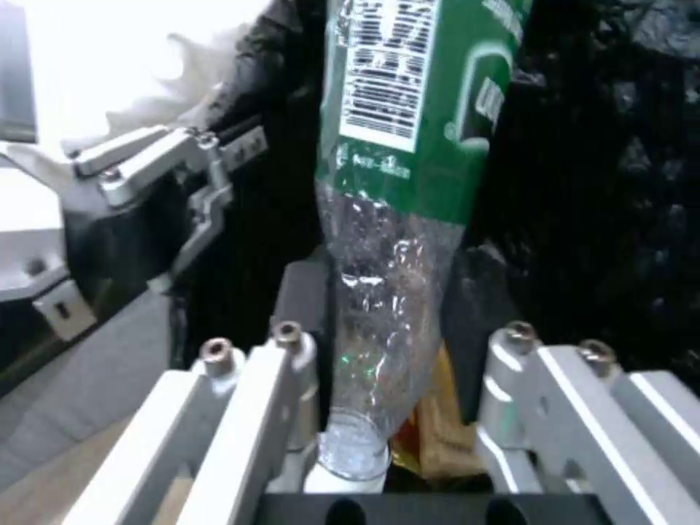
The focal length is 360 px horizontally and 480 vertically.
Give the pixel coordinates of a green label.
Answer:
(437, 153)

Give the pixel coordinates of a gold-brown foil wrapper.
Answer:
(440, 429)

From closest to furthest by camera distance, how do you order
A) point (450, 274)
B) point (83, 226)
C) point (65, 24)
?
point (450, 274) < point (83, 226) < point (65, 24)

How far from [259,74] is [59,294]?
5.24 inches

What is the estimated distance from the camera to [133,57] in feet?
1.30

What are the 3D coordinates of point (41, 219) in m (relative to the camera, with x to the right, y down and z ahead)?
(-0.116, -0.012, 0.132)

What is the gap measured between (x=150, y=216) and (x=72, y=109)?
34.8cm

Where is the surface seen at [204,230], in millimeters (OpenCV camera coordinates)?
(-74, -12, 179)

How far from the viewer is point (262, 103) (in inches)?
8.59

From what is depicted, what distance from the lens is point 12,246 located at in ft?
0.42

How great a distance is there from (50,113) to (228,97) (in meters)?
0.31

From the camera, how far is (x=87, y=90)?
0.39 m

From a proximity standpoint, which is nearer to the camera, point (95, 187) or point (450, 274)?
point (450, 274)

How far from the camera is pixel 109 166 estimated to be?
0.16m

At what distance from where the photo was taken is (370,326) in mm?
110

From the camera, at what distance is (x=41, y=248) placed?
5.16 inches

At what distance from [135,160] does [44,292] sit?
0.05 metres

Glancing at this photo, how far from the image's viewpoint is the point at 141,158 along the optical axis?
0.492 ft

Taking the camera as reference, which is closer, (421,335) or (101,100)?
(421,335)
